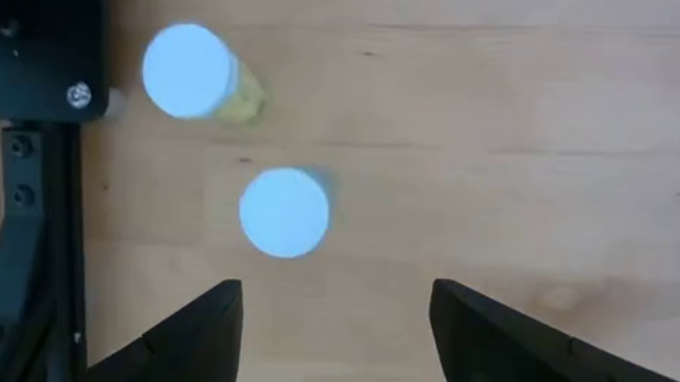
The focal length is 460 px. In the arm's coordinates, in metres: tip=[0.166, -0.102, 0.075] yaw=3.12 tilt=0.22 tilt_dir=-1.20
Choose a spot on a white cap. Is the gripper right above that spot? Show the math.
White cap: at (189, 60)
Going straight down, the gripper lands at: (330, 235)
Gap right in the image ≈ -0.041 m
Gap up in the image ≈ 0.062 m
Image right, in the arm's axes = (cos(yaw), sin(yaw)) = (cos(3.12), sin(3.12)) = (-1.000, 0.022)
Image up, in the arm's axes = (-sin(yaw), cos(yaw)) = (-0.022, -1.000)
Move = gap right * image right + gap up * image up = -0.041 * (-1.000, 0.022) + 0.062 * (-0.022, -1.000) = (0.040, -0.063) m
Goal = tip + move = (0.166, -0.102) + (0.040, -0.063) = (0.206, -0.165) m
Distance to move = sqrt(0.040^2 + (-0.063)^2) = 0.075 m
Lined up (within 0.02 m)? 0.075 >= 0.02, so no
